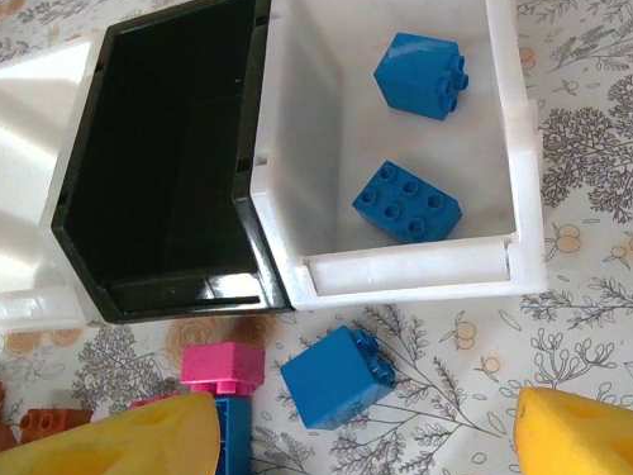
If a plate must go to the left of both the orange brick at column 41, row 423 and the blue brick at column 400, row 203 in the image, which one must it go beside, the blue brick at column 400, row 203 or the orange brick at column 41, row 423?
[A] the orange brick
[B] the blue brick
A
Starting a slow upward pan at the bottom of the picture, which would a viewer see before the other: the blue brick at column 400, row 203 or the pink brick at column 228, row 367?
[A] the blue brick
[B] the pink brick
B
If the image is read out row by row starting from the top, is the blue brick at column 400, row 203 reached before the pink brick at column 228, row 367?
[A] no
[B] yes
B
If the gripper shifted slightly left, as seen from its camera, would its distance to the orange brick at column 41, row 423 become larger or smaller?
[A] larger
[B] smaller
B
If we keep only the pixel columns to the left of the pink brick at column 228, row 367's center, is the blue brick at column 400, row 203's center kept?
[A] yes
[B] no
B
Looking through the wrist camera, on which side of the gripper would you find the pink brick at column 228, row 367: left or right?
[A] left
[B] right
A
